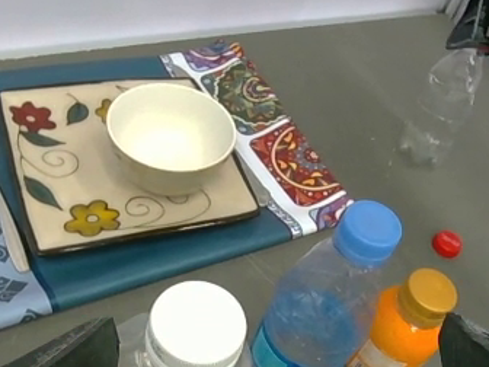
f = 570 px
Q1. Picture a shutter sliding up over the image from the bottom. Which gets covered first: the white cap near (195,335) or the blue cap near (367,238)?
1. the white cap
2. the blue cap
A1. 1.

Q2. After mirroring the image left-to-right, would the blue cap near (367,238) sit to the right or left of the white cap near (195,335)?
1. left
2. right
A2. 1.

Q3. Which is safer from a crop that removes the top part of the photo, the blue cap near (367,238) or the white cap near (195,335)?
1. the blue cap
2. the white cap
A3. 2.

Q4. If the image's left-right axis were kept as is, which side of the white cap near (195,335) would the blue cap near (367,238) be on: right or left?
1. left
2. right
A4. 2.

